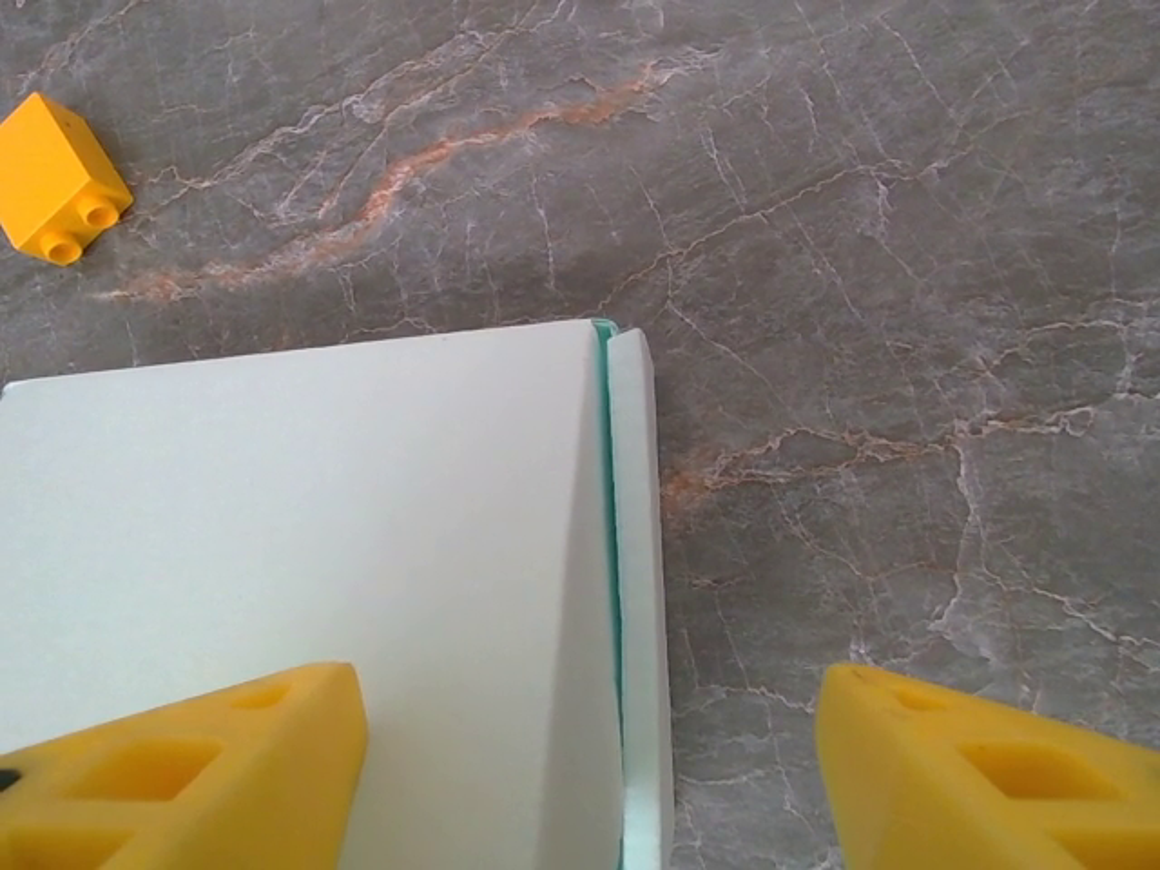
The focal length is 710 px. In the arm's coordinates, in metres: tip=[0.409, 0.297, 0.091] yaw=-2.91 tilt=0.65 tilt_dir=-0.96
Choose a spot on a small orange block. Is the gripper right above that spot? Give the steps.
Small orange block: pixel (62, 191)
Spot straight below the gripper: (672, 626)
Offset right in the picture ≈ -0.171 m
Offset up in the picture ≈ 0.117 m
Picture right, in the arm's axes = (cos(yaw), sin(yaw)) = (cos(-2.91), sin(-2.91)) = (-0.973, -0.230)
Picture up, in the arm's axes = (-sin(yaw), cos(yaw)) = (0.230, -0.973)
Move = offset right × picture right + offset up × picture up = -0.171 × (-0.973, -0.230) + 0.117 × (0.230, -0.973) = (0.193, -0.075) m
Goal = tip + move = (0.409, 0.297) + (0.193, -0.075) = (0.602, 0.222) m
Distance to move = √(0.193² + (-0.075)²) = 0.207 m
Lined up (within 0.02 m)? 0.207 ≥ 0.02, so no
